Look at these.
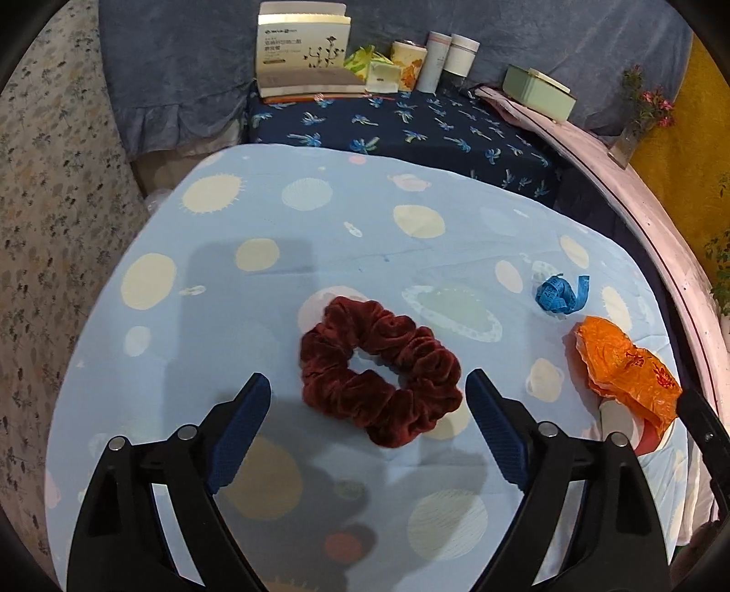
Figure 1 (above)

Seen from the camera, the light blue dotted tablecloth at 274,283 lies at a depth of 18.0 cm.
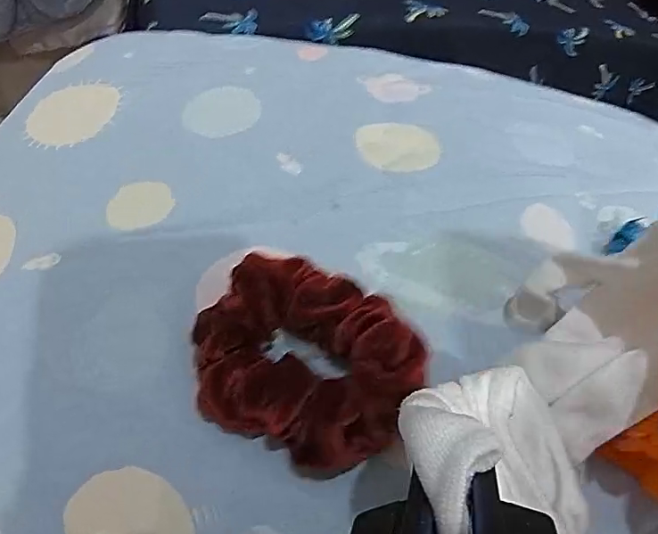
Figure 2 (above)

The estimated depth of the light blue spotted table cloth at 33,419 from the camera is 18.1 cm.
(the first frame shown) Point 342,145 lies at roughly 34.1 cm from the camera.
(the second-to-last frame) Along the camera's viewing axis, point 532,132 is 54.7 cm out.
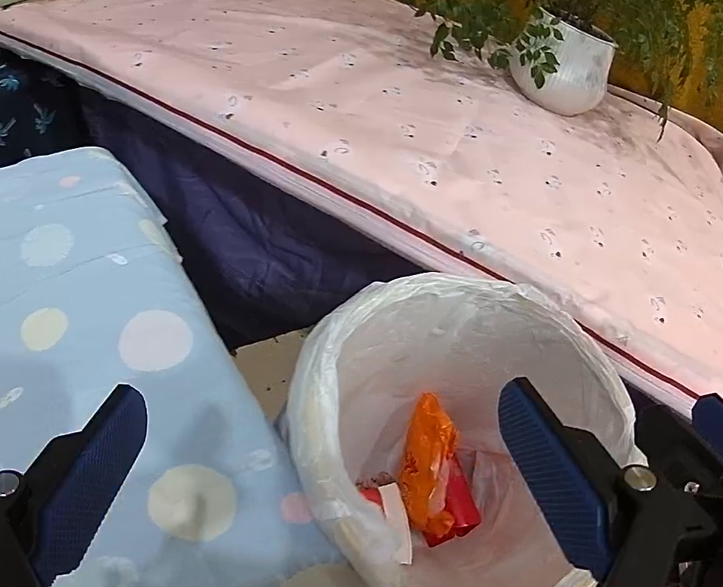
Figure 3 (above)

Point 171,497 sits 21.4 cm from the camera.
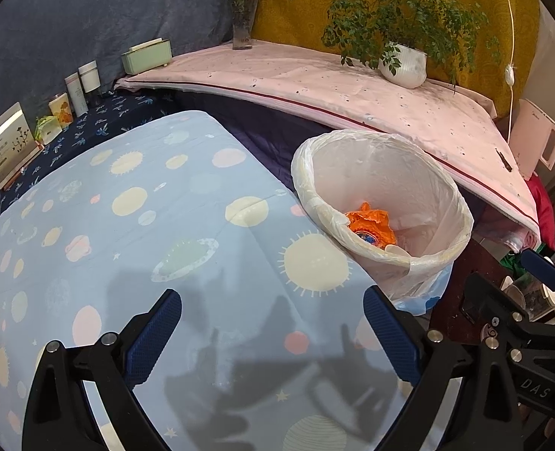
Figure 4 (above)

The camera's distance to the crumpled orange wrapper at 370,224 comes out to 36.7 cm.
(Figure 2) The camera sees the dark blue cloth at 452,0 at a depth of 49.9 cm.
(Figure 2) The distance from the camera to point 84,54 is 34.7 cm.
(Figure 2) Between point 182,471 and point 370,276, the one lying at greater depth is point 370,276.
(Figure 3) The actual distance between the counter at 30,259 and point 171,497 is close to 20.9 cm.
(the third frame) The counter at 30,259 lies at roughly 28.2 cm from the camera.
